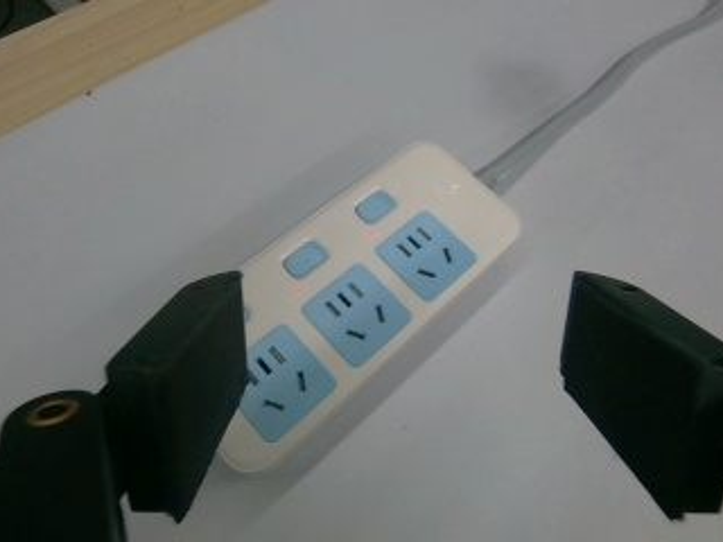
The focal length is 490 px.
For pixel 294,80 versus pixel 491,443, closer to the camera is pixel 491,443.
The depth of pixel 697,391 is 67 millimeters.
A straight line from pixel 697,391 to pixel 267,195 would be 221 millimeters long.
Checking pixel 267,195 against pixel 550,486, the one with less depth is pixel 550,486.
The estimated depth of pixel 184,299 from the camera is 88 millimeters.
The vector from pixel 23,337 to pixel 550,486 has a length of 240 millimeters.
